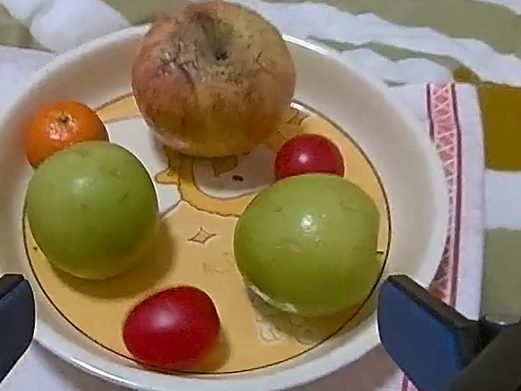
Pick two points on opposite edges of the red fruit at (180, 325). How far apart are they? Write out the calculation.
Physical size ≈ 3.5 cm
Edges: (125, 344), (217, 313)
Size in pixels = √((217 − 125)² + (344 − 313)²) = 97 px
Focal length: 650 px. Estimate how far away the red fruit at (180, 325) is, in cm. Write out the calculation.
Distance from the camera = focal length × physical size ÷ size in pixels = 650 × 3.5 ÷ 97 = 23.5 cm
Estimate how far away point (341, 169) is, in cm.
27.7
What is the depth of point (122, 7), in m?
0.663
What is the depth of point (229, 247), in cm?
27.2
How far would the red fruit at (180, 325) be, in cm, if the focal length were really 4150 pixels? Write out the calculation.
Distance from the camera = focal length × physical size ÷ size in pixels = 4150 × 3.5 ÷ 97 = 149.7 cm
